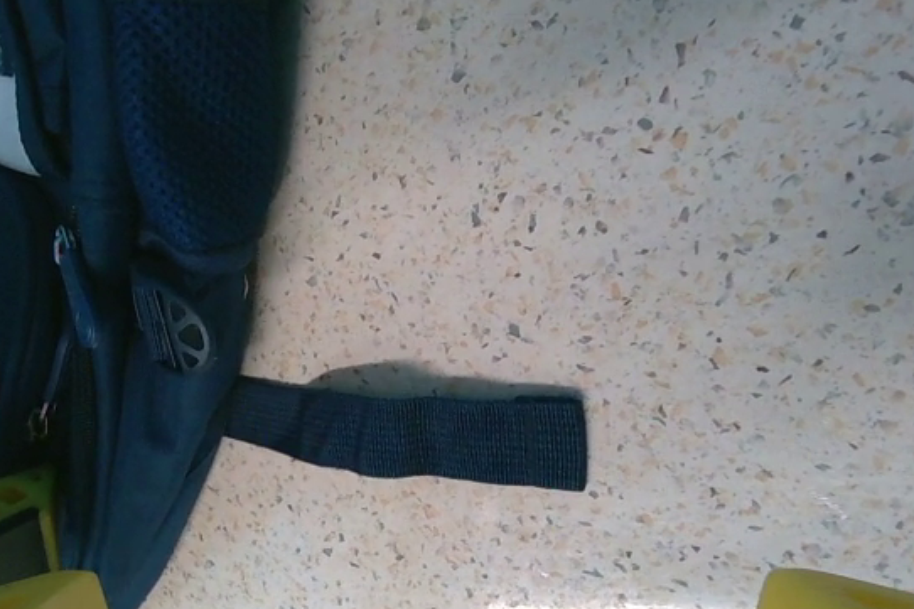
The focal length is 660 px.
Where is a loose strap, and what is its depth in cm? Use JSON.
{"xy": [417, 436], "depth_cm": 19.4}
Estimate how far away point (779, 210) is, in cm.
13.6
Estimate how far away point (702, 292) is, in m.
0.147
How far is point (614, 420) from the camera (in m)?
0.165
